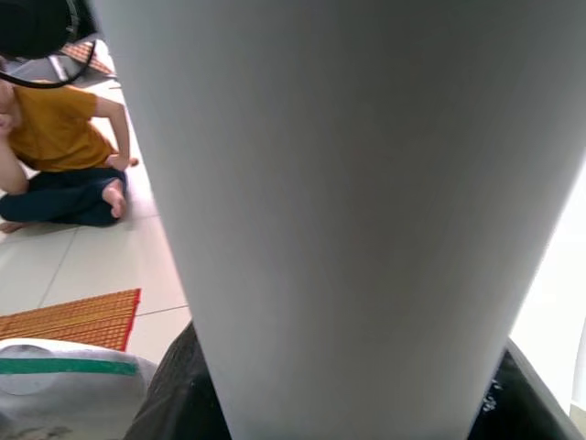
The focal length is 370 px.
Input: From this vantage point, how far off is pixel (x=537, y=49)? Use a full sentence.
Output: Pixel (x=537, y=49) has a depth from the camera of 0.037 metres.
Input: What's farther from the viewpoint: pixel (x=24, y=354) or pixel (x=526, y=253)? Use a full sentence.
Output: In terms of distance to the camera, between pixel (x=24, y=354) and pixel (x=526, y=253) the larger belongs to pixel (x=24, y=354).
Input: what's the real distance pixel (x=228, y=357) to pixel (x=526, y=253)
Use a full sentence.
Output: The segment joining pixel (x=228, y=357) and pixel (x=526, y=253) has a length of 0.048 metres.
Input: Pixel (x=373, y=26) — depth? Use a full sentence.
Output: Pixel (x=373, y=26) has a depth from the camera of 0.035 metres.
Input: Could you check if pixel (x=228, y=357) is closer to the camera than 0.027 metres? (Y/N)
Output: N
Input: Compute the depth of pixel (x=378, y=376) in camera coordinates. Use a full sentence.
Output: Measured from the camera, pixel (x=378, y=376) is 0.056 metres away.
